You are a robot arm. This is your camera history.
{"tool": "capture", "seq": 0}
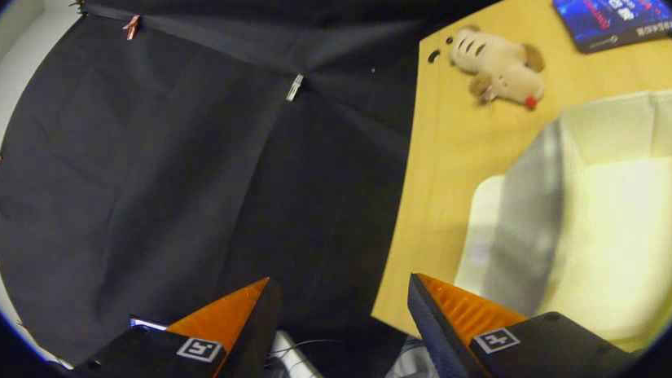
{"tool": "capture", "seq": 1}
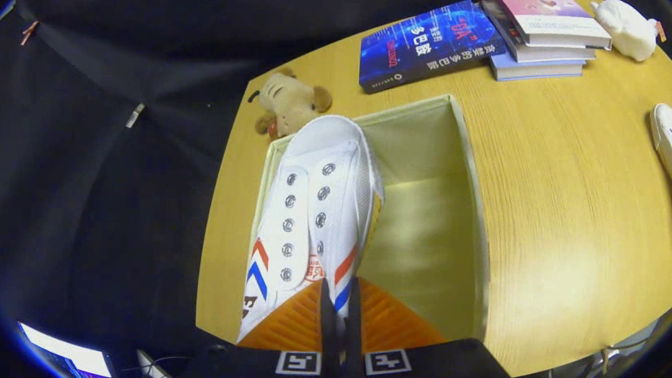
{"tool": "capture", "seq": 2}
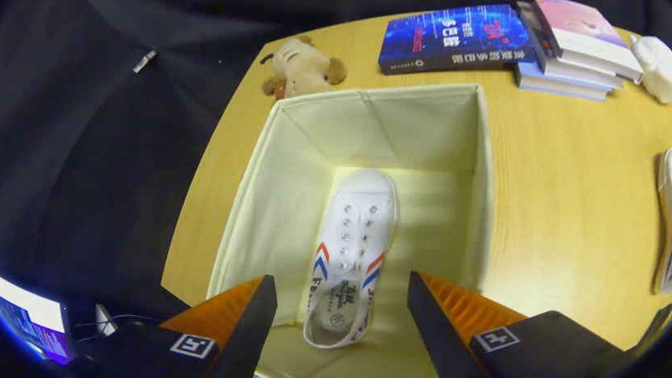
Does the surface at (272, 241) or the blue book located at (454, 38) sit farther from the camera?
The blue book located at (454, 38)

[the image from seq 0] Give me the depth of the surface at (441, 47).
23.1 in

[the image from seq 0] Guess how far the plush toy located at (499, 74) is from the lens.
13.4 in

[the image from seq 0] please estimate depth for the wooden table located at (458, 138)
19.5 in

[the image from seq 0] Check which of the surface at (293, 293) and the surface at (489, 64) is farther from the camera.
The surface at (293, 293)

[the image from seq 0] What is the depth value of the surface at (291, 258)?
32.1 in

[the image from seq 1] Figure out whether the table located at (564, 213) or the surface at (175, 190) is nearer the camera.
The table located at (564, 213)

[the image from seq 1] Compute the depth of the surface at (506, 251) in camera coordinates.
10.4 in

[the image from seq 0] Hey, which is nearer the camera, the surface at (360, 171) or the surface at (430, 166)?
The surface at (430, 166)

